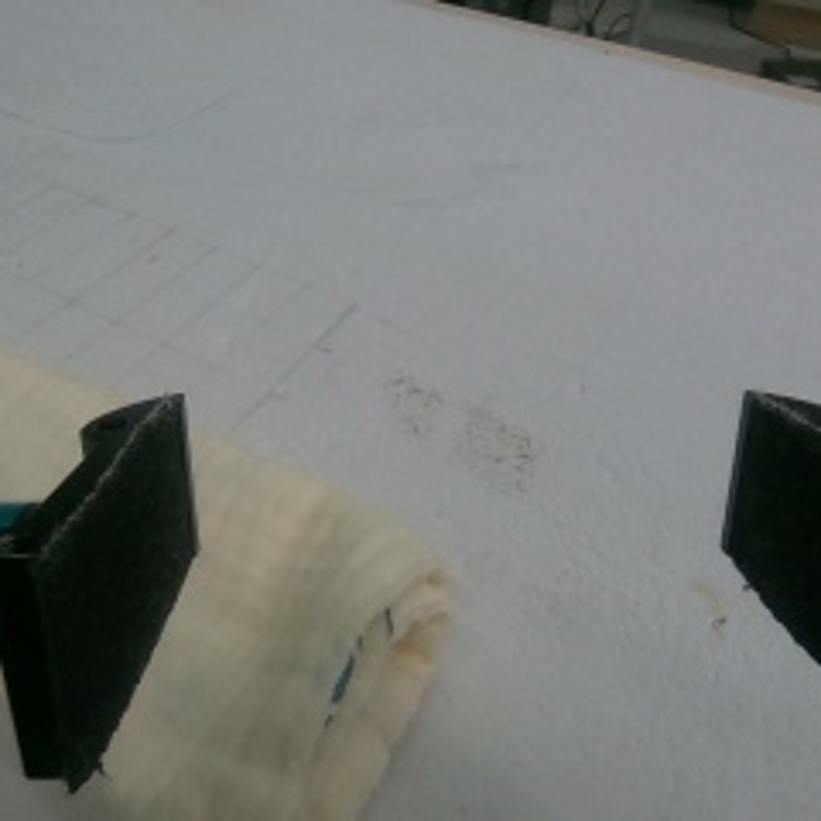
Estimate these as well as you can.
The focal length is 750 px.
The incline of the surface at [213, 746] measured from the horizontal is 27°.
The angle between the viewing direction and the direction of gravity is 44°.
